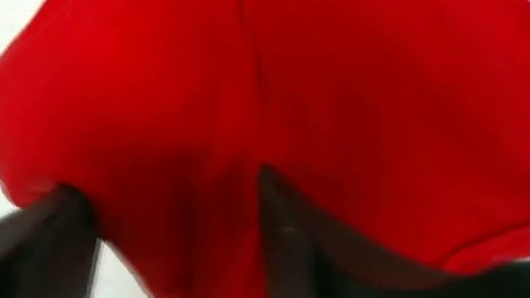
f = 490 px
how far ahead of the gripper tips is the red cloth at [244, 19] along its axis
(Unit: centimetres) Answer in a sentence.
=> Along the tool axis, the red cloth sits beyond the tool tip by 5.0 cm.
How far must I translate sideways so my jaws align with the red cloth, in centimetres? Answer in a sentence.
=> Taken left-right from the claw, the red cloth is located 2.0 cm to the right.
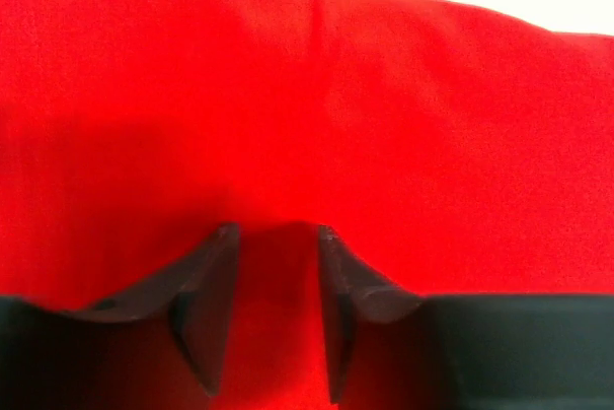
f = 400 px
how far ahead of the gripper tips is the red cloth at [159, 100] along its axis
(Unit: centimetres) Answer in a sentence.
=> Along the tool axis, the red cloth sits beyond the tool tip by 2.6 cm.
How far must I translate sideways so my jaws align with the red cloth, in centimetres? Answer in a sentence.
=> Taken left-right from the claw, the red cloth is located 3.9 cm to the left.
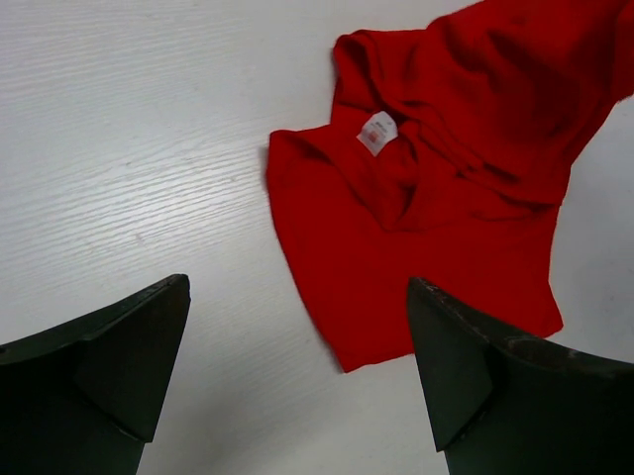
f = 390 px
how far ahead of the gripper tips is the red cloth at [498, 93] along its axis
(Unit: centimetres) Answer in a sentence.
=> Along the tool axis, the red cloth sits beyond the tool tip by 23.3 cm.
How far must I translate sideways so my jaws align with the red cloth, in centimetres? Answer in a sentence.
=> Taken left-right from the claw, the red cloth is located 16.9 cm to the right.
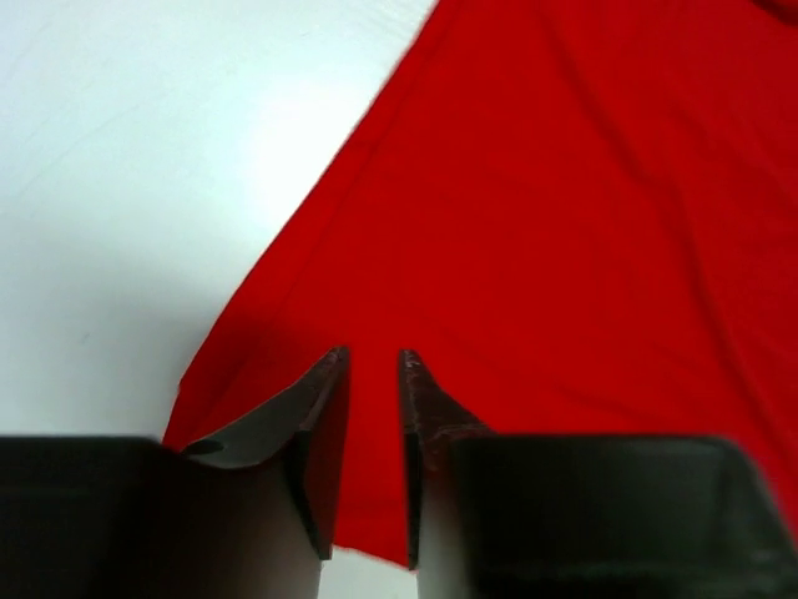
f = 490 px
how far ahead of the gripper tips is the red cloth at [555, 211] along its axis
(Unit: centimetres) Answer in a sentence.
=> Along the tool axis, the red cloth sits beyond the tool tip by 13.1 cm.
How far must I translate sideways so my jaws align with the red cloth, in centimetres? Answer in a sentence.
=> Taken left-right from the claw, the red cloth is located 9.7 cm to the right.
